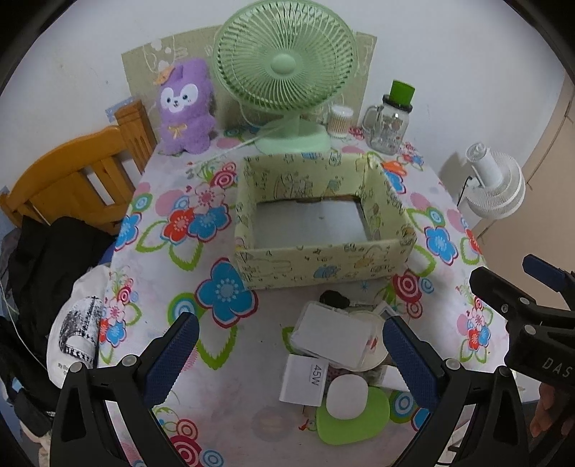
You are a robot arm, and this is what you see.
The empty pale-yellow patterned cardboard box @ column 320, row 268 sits twenty-three centimetres from the camera.
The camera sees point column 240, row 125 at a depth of fifty centimetres.
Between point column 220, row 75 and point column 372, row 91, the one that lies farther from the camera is point column 372, row 91.
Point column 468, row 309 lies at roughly twenty-seven centimetres from the camera.
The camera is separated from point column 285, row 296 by twenty-eight centimetres.
